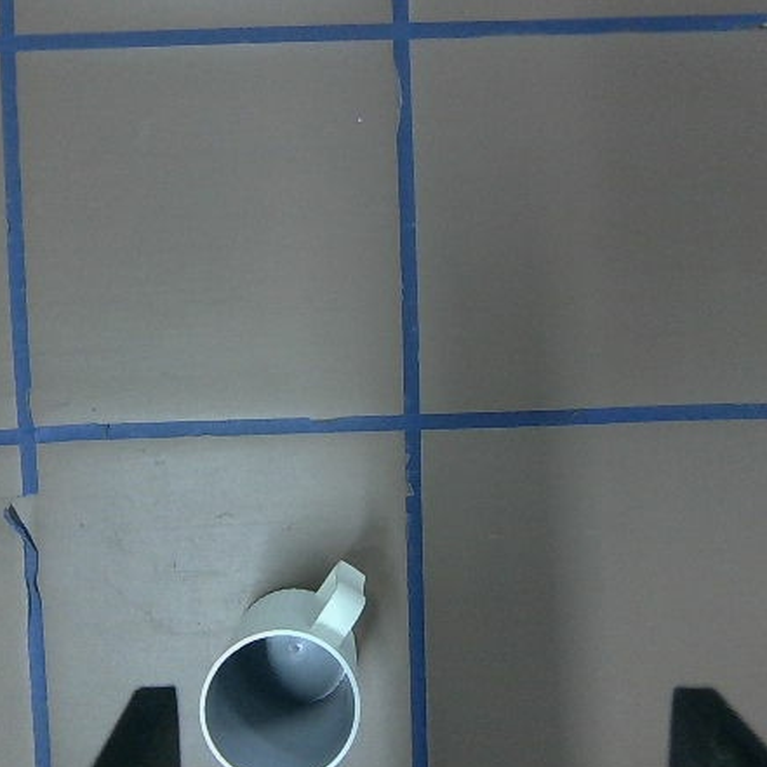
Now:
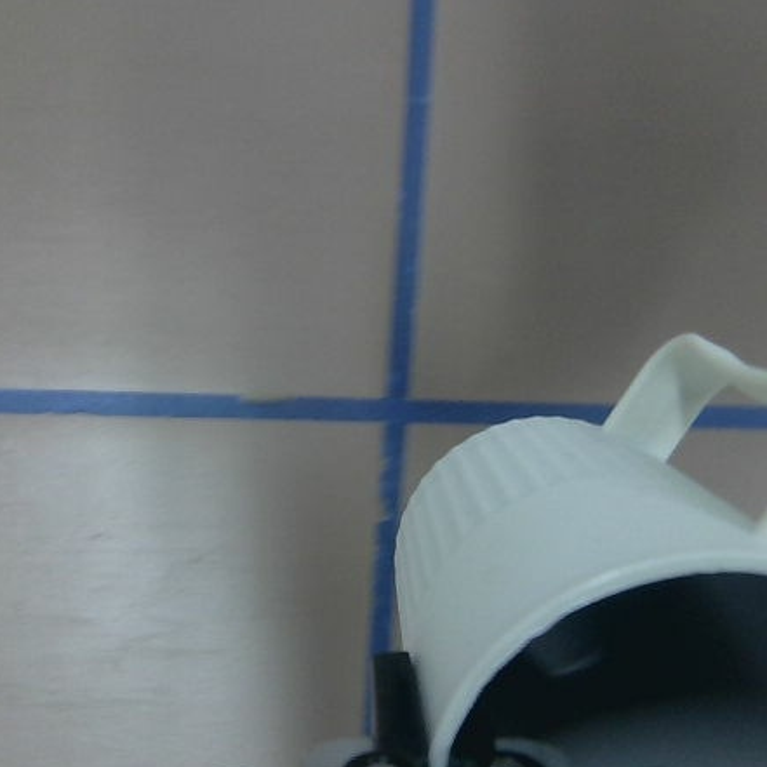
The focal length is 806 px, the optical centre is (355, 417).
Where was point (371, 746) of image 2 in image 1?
on the gripper
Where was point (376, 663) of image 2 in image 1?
on the gripper
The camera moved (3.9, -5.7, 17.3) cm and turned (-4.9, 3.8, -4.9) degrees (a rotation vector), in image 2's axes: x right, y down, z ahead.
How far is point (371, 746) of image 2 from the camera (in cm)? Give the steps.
Same point in image 1: it moves with the camera, so can't triangulate
Depth by eye ≈ 12.4 cm
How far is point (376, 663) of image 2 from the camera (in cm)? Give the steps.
Same point in image 1: it moves with the camera, so can't triangulate
Depth by eye ≈ 15.4 cm
